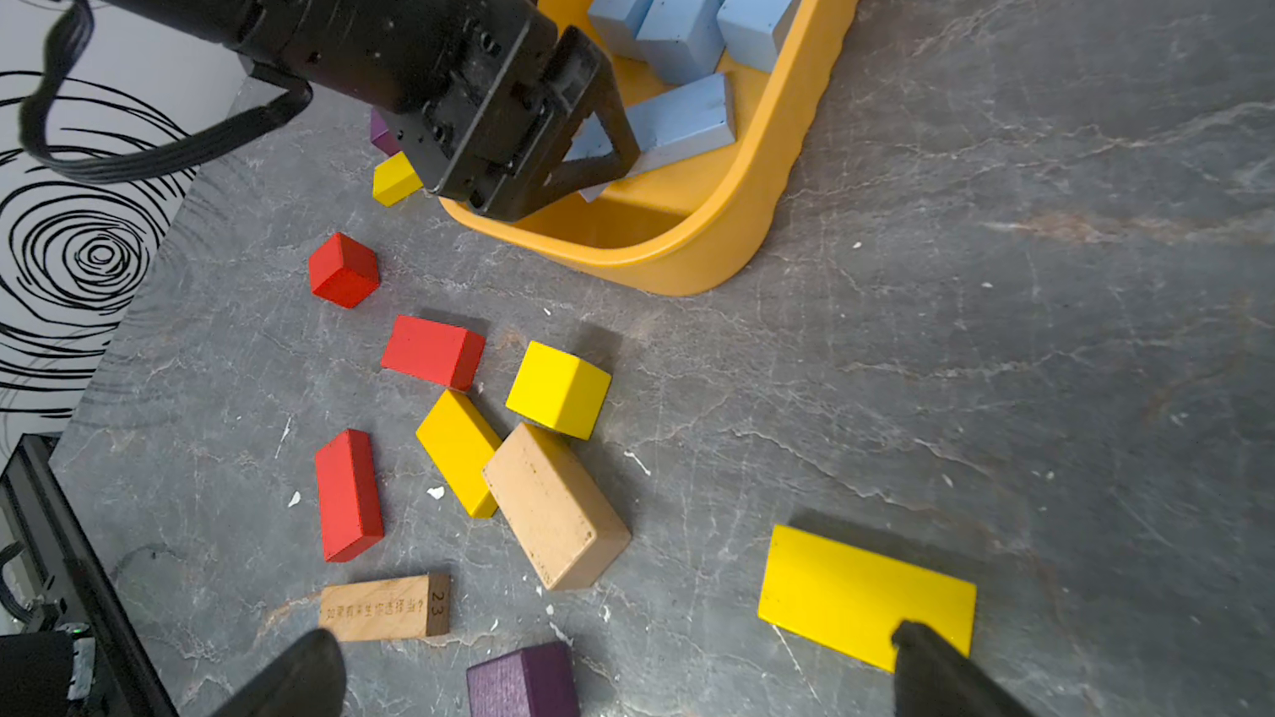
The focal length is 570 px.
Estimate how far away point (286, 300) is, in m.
0.419
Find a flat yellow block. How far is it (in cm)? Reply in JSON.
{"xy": [850, 589], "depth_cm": 18.0}
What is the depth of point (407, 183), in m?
0.374
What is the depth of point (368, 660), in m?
0.283
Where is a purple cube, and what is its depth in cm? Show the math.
Position in the image: (520, 698)
Endpoints: (470, 712), (574, 683)
Size in the image = √((574 - 470)² + (712 - 683)²) = 108 px
Physical size ≈ 4.0 cm
Depth = focal length × physical size / size in the image = 570 × 4.0 / 108 = 21.1 cm
